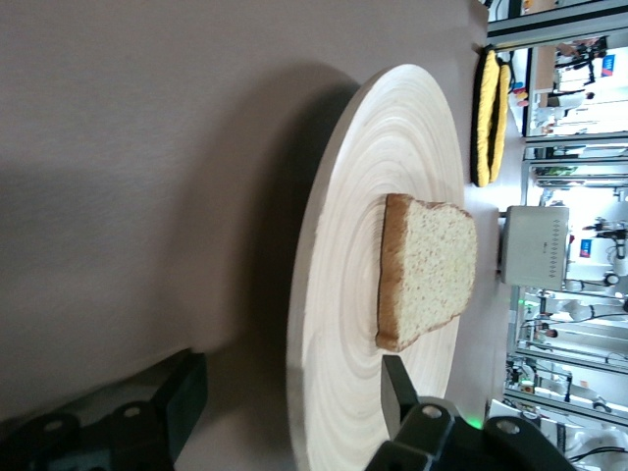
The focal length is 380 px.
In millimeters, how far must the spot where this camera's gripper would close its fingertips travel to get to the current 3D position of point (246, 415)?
39

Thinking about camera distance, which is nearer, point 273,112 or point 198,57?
point 198,57

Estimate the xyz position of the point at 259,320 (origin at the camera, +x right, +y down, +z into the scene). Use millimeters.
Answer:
(-28, 40, 188)

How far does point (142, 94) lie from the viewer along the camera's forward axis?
5.03 inches

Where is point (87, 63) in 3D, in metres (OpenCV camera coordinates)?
(-0.068, -0.053, 0.112)

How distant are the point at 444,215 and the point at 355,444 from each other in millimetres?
191

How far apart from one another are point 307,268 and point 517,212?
118.2cm

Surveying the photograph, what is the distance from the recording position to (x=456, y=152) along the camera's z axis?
355 millimetres

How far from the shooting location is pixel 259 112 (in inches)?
7.03

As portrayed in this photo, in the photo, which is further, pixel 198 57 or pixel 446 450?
pixel 198 57

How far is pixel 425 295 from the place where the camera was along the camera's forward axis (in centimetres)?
31.2

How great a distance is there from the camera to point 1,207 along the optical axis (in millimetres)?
96

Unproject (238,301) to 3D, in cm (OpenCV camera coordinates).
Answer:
(-3.6, 2.8, 17.5)

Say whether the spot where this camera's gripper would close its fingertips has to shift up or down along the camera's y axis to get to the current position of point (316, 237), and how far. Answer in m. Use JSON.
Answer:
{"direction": "up", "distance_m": 0.063}

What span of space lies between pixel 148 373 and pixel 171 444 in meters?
0.029

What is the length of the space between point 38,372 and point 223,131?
4.17 inches

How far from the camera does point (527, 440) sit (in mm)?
96

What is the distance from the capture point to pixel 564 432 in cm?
110.6

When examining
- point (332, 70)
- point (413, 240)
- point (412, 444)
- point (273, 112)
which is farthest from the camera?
point (413, 240)

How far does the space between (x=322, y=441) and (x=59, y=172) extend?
0.169 m

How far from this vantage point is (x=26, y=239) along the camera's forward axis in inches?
4.00

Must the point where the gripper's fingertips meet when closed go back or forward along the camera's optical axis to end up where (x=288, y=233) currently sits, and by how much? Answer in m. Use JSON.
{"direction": "forward", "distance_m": 0.041}

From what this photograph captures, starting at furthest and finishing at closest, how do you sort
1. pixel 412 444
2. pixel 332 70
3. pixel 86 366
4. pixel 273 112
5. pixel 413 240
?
pixel 413 240
pixel 332 70
pixel 273 112
pixel 86 366
pixel 412 444

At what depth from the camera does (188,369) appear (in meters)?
0.139

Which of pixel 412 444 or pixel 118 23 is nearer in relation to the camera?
pixel 412 444

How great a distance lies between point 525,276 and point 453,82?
84.0 cm

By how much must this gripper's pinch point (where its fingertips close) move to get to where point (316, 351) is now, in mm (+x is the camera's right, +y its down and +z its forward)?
(10, -5, 31)
